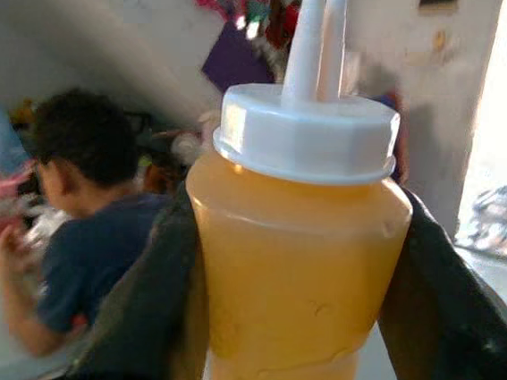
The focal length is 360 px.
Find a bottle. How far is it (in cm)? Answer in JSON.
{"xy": [303, 216], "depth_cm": 5.9}
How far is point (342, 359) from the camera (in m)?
0.080
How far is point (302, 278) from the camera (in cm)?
6.3
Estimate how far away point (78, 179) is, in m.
0.741
